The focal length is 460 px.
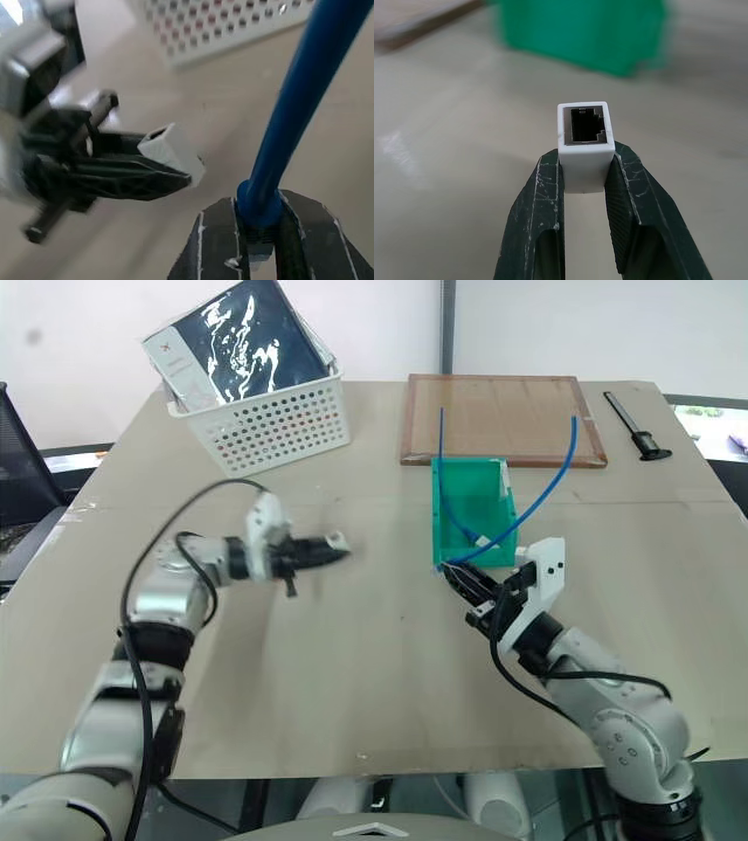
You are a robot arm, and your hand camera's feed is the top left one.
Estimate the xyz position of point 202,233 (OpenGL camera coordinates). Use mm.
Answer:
(3, -16, -76)

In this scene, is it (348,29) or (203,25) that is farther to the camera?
(203,25)

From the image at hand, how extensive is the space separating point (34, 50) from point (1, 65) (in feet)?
0.064

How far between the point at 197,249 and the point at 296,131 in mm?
24

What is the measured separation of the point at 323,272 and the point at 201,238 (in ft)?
0.066

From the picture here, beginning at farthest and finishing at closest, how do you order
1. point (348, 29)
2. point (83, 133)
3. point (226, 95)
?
point (226, 95), point (83, 133), point (348, 29)

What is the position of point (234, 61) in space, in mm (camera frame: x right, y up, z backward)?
(50, 80, -477)

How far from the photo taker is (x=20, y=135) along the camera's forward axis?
0.289m

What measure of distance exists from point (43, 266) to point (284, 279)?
11.75 inches

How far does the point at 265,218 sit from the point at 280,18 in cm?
43.0

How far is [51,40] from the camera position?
10.72 inches

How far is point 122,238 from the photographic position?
0.316 metres

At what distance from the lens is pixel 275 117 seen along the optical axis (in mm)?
68

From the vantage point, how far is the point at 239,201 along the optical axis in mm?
85

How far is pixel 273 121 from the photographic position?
6.9cm

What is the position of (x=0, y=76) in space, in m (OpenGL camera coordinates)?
(-0.101, 0.034, -0.259)

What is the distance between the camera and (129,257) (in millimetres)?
295

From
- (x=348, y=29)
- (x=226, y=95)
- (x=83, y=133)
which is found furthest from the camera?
(x=226, y=95)

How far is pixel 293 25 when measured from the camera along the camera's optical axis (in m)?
0.481

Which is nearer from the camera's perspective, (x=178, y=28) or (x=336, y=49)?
(x=336, y=49)

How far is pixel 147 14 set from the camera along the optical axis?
1.701 feet

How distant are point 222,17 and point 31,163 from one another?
286mm
